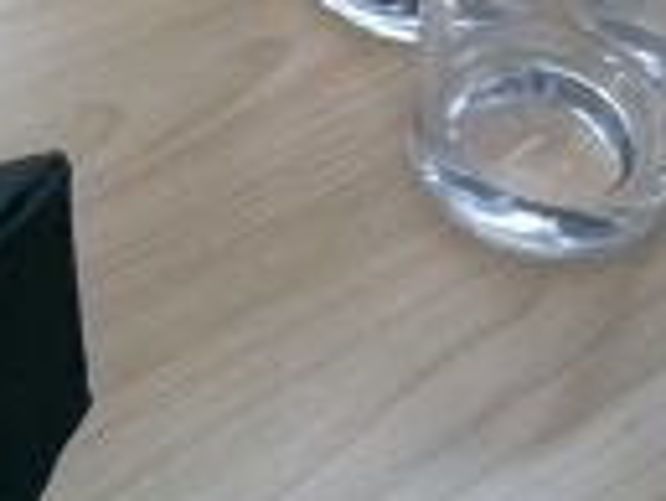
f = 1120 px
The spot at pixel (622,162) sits 8.9 inches from the camera.
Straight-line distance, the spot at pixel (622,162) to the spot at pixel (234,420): 3.6 inches.
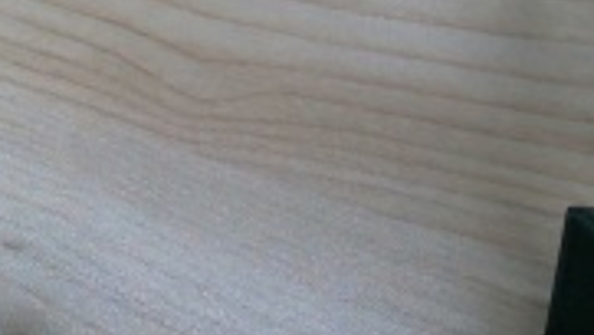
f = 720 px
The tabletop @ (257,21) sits 5.2 inches from the camera.
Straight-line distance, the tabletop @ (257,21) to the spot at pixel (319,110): 0.9 inches.
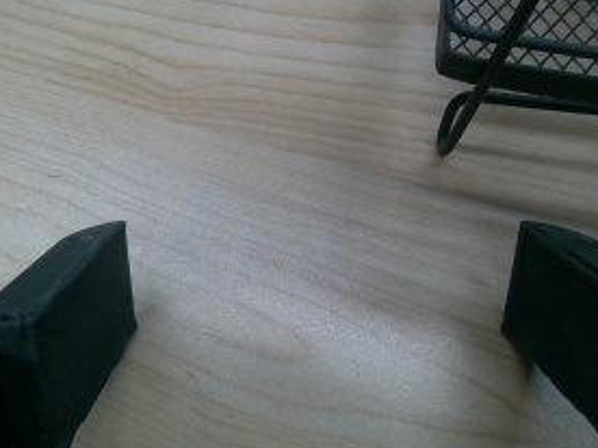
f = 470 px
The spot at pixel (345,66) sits 5.4 inches from the camera.
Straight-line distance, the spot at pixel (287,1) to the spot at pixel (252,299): 3.9 inches.
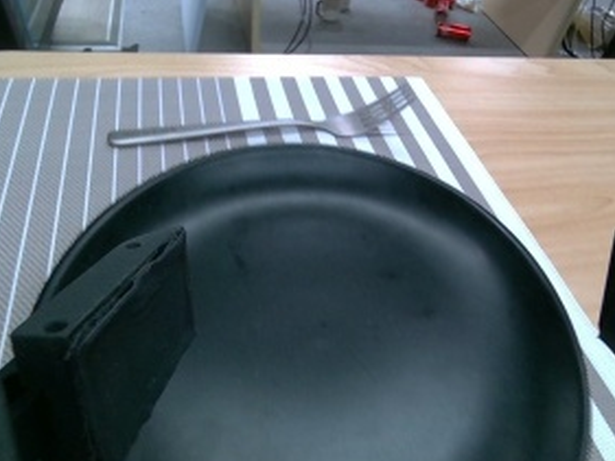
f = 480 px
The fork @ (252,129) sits 12.1 inches from the camera.
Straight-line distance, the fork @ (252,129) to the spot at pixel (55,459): 10.1 inches.
